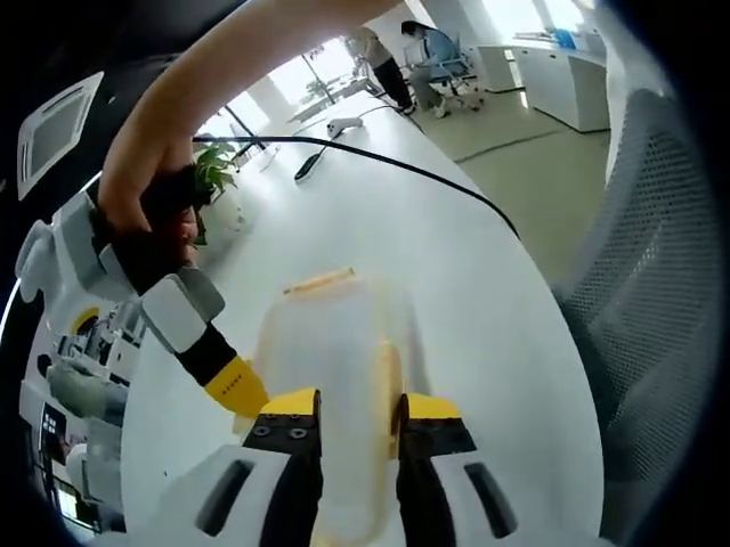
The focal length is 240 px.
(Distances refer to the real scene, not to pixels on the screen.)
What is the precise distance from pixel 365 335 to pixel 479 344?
0.100 metres

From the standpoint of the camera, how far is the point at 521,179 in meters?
1.309

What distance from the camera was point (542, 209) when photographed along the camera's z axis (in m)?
1.117

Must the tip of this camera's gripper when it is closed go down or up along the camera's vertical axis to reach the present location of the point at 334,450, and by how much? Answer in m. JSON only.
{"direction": "down", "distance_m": 0.082}

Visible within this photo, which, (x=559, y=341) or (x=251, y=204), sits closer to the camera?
(x=559, y=341)

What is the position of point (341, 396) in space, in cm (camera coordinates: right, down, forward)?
(-1.6, 9.3, 18.2)

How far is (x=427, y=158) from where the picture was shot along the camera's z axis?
347 millimetres

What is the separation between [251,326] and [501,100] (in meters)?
3.622

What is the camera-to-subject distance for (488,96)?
2.287 metres

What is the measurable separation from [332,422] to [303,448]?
12.3 cm

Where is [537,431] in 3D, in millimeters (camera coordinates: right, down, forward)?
(116, 99, 104)

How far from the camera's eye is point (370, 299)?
9.45 inches

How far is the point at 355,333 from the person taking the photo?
22.0cm

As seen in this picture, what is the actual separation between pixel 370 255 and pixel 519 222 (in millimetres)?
1315

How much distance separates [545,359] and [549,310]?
40 mm

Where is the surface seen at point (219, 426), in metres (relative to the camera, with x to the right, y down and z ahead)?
(-0.186, 0.189, 0.233)

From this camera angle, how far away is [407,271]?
0.237 metres

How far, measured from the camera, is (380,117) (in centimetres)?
63.2

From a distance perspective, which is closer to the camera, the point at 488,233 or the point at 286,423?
the point at 286,423

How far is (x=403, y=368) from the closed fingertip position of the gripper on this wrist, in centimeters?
7.1

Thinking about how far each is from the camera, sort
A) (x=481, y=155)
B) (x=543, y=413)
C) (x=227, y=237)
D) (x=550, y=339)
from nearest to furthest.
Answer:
(x=543, y=413)
(x=550, y=339)
(x=227, y=237)
(x=481, y=155)

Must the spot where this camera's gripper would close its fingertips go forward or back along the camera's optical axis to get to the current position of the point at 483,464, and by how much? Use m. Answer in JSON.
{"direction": "back", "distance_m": 0.076}

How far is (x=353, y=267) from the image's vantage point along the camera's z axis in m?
0.280

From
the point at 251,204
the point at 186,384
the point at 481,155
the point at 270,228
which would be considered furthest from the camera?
the point at 481,155

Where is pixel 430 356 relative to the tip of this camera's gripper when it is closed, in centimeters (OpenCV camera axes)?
(5.6, 0.7, 5.3)

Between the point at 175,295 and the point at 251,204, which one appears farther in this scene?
the point at 251,204

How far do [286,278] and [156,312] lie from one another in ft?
0.845
